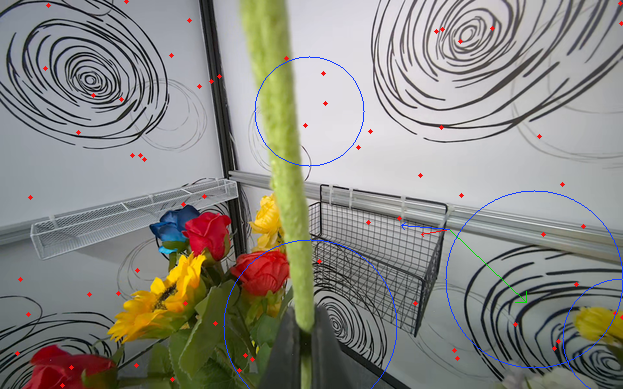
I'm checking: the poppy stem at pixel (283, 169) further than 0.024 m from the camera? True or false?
true

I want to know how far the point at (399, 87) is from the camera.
0.397 m

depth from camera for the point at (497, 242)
0.362 m

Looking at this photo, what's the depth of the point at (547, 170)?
0.303 m

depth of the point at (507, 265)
0.361 m

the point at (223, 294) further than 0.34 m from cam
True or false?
false

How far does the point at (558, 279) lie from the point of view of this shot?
0.325 m

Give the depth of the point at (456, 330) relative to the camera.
0.438 m

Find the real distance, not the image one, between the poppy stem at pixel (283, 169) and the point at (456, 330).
0.559 m

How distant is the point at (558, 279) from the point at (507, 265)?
0.057 m

